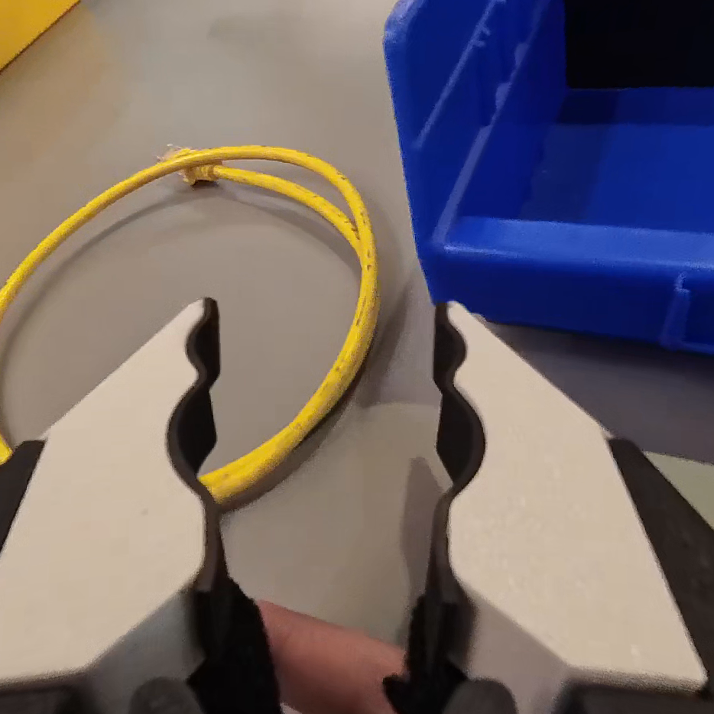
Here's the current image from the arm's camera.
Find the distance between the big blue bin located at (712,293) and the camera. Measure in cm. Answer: About 14 cm
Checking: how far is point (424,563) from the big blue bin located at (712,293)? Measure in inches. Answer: About 4 in
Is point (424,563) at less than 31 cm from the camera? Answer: Yes
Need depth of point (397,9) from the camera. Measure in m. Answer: About 0.14 m
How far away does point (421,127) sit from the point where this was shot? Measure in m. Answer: About 0.15 m
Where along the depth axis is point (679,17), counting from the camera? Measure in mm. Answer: About 235 mm
